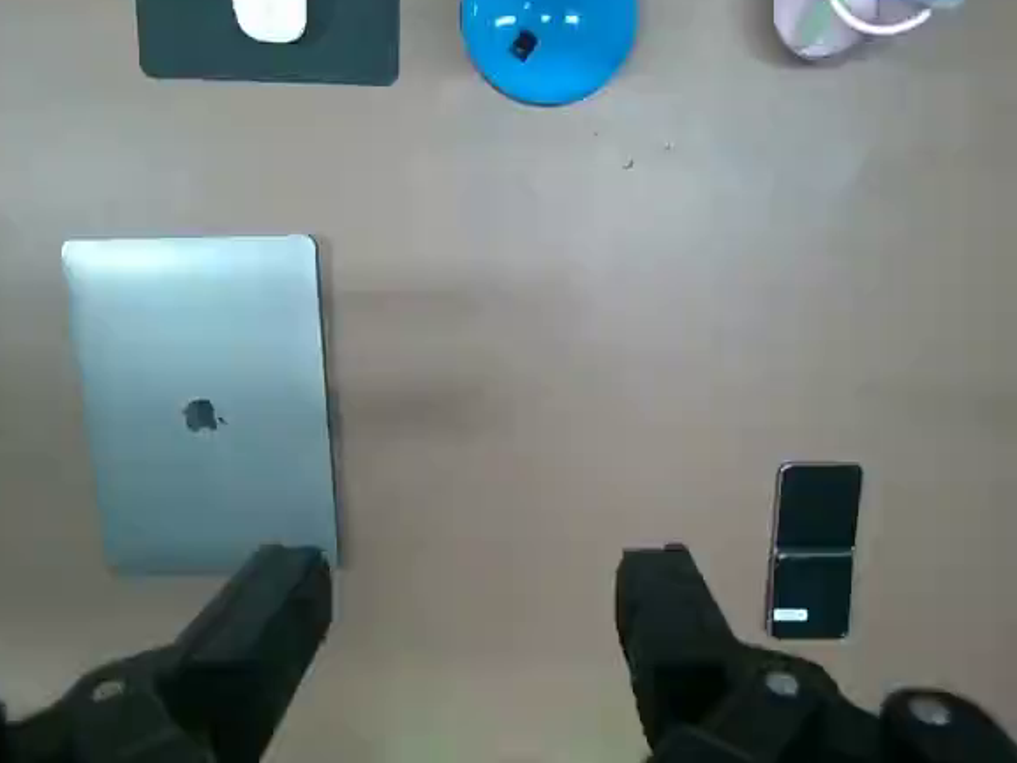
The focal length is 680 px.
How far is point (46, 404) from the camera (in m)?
0.591
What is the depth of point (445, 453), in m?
0.601
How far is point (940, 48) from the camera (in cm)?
54.3
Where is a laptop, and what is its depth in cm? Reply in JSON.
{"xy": [198, 335], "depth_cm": 57.8}
